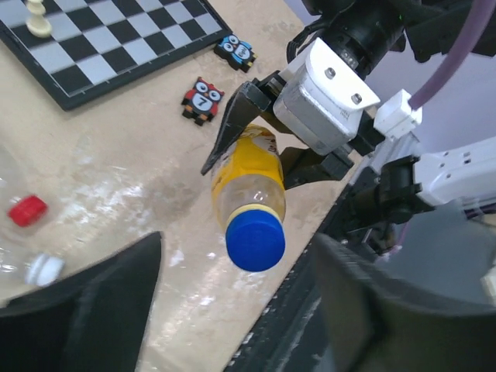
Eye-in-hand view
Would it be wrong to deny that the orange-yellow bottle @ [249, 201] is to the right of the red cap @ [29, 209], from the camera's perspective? yes
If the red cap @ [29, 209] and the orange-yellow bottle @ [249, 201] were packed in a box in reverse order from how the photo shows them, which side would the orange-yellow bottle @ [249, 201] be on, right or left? left
